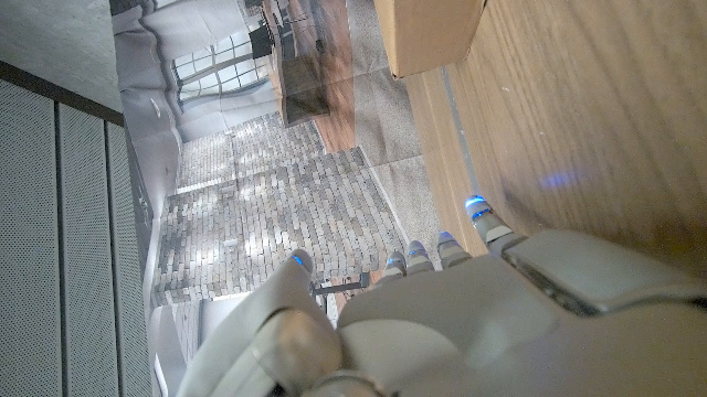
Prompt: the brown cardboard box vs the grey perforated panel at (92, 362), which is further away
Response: grey perforated panel

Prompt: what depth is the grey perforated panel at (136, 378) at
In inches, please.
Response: 48.7

